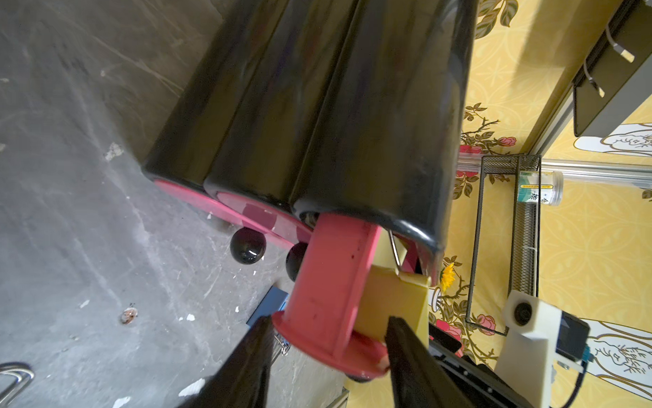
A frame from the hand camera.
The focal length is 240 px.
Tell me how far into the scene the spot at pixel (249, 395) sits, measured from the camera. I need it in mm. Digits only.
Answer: 77
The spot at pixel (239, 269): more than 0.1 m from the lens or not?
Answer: Yes
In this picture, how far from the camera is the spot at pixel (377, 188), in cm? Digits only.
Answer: 9.3
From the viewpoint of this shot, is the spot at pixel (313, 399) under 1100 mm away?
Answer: Yes
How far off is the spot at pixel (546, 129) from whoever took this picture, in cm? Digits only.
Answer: 57.0
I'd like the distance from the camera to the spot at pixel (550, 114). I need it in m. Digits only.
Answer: 0.552
